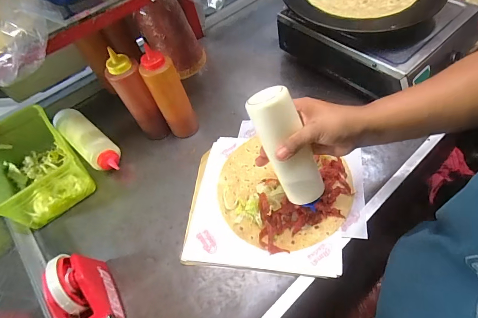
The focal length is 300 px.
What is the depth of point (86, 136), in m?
0.60
